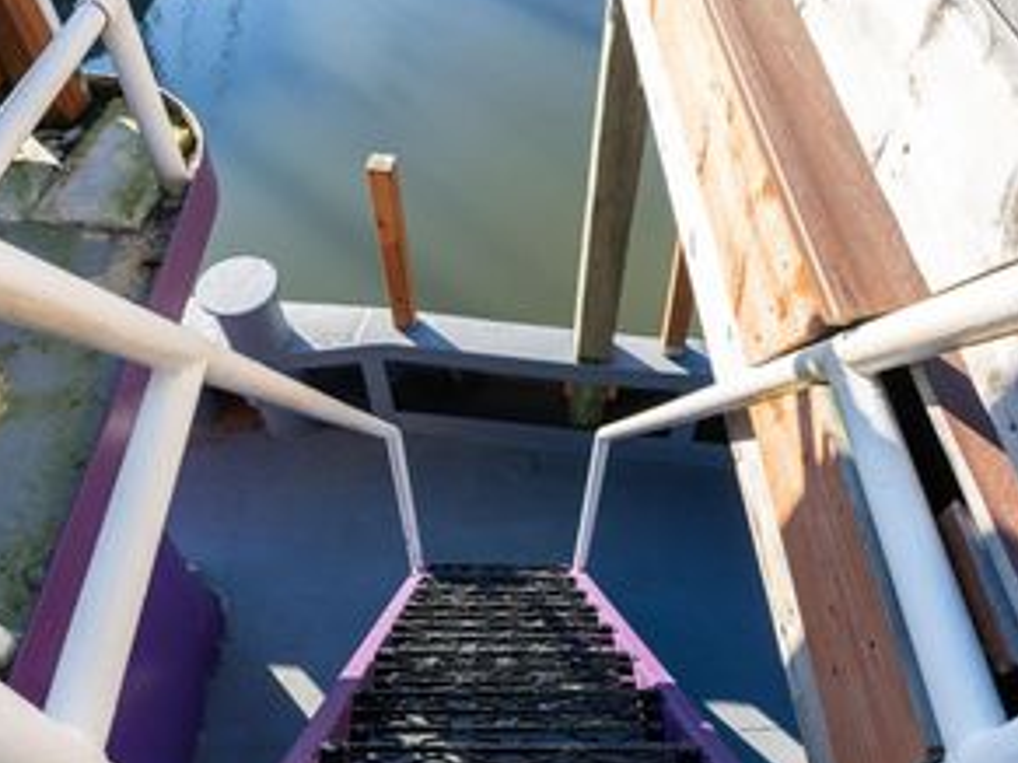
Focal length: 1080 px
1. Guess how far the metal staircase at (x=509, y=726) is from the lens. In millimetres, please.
1727 millimetres
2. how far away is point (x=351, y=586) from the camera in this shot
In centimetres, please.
256.2 centimetres
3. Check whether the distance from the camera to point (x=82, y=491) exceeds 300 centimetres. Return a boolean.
False
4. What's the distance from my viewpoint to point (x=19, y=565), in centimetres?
122.2 centimetres
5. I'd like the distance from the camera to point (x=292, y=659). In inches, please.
94.6 inches
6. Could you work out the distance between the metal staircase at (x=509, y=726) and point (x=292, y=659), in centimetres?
83.1 centimetres
